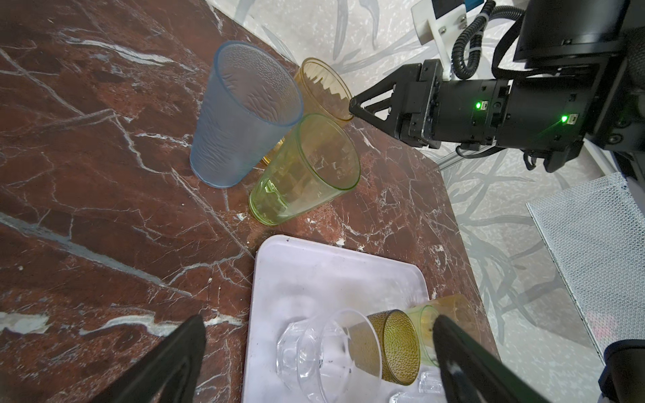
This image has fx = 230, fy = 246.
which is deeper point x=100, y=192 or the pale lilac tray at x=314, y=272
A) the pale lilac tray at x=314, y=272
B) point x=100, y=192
A
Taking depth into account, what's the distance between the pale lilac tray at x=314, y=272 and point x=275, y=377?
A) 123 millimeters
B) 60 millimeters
A
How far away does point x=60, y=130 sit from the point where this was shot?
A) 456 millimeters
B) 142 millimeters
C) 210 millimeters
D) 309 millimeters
C
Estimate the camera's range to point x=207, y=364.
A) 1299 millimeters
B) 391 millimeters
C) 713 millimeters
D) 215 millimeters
D
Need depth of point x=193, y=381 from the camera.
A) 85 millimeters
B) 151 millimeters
A
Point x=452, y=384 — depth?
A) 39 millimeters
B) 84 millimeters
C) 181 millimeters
B
